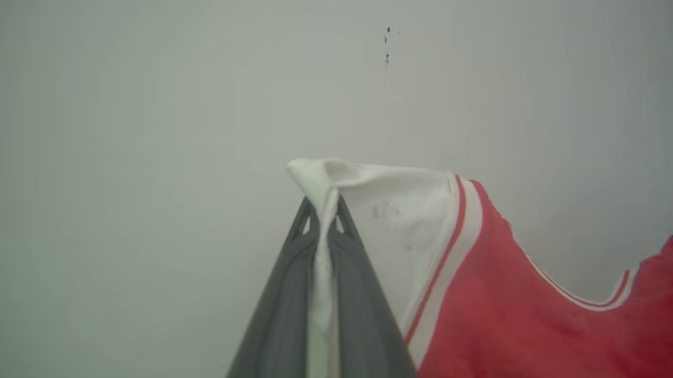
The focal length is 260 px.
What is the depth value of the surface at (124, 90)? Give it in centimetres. Roughly 30.3 centimetres from the viewpoint.
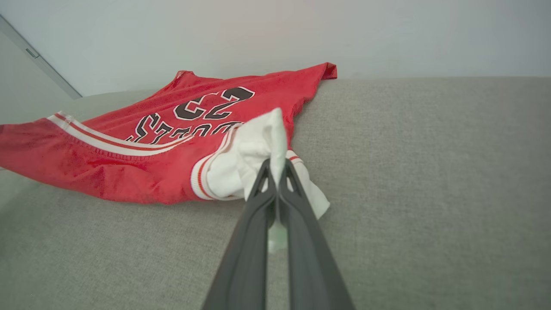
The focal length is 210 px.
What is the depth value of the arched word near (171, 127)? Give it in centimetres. Roughly 29.5 centimetres from the viewpoint.
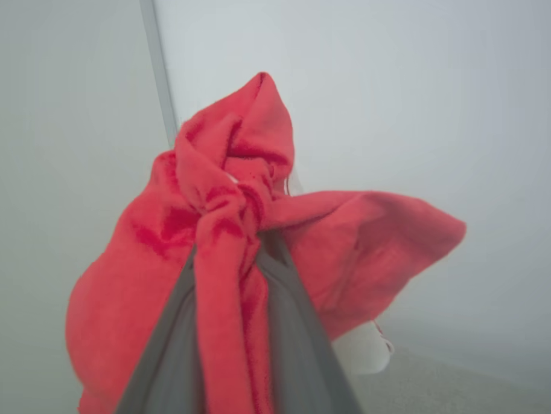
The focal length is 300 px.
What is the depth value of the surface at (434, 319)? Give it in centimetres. Roughly 52.3 centimetres from the viewpoint.
